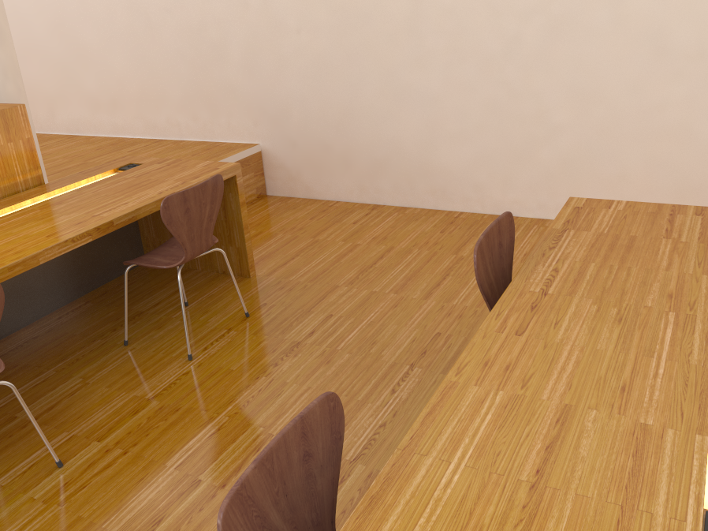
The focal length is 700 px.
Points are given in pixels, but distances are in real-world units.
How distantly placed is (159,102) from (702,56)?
11.8 ft

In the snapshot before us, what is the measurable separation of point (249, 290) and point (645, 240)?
198 centimetres

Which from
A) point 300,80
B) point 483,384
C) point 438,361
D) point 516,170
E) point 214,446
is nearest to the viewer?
point 483,384

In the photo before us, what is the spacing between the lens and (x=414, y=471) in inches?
49.4

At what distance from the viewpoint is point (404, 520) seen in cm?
115

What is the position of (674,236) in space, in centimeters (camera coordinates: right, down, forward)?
(100, -9, 217)

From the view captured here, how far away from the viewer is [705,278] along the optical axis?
6.16ft

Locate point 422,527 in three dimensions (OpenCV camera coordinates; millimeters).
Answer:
(110, 421, 1128)

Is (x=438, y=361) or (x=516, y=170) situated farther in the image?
(x=516, y=170)

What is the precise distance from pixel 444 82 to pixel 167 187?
1836 mm

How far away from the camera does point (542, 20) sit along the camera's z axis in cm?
374

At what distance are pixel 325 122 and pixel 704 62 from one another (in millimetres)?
2244

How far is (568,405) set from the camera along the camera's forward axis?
140 cm

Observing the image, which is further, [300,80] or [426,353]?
[300,80]

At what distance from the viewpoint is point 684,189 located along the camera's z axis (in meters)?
3.73

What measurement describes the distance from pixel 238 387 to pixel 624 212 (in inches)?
60.8

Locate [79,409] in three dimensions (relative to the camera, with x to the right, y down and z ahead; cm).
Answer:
(-103, 54, 263)

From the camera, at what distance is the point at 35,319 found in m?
3.37

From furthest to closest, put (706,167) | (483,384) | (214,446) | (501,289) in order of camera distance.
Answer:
(706,167), (214,446), (501,289), (483,384)

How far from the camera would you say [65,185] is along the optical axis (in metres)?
3.30

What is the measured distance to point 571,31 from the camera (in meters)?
3.69

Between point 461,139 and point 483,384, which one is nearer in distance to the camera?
point 483,384

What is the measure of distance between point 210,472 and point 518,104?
273 centimetres
